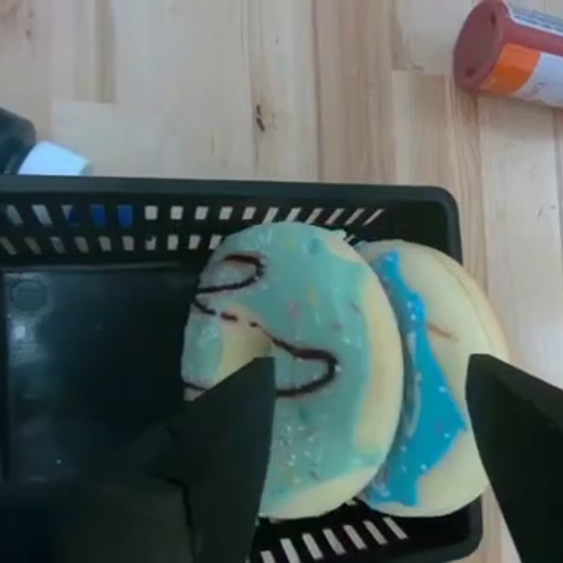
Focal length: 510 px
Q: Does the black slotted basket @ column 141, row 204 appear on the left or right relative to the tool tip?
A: Left!
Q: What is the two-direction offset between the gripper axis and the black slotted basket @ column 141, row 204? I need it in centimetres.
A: You'd move 6.3 cm to the left and 2.9 cm up.
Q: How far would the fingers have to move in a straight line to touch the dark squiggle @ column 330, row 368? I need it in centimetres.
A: 1.8 cm in a straight line.
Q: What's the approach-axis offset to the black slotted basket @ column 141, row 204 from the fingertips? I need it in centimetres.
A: It's 4.3 cm.
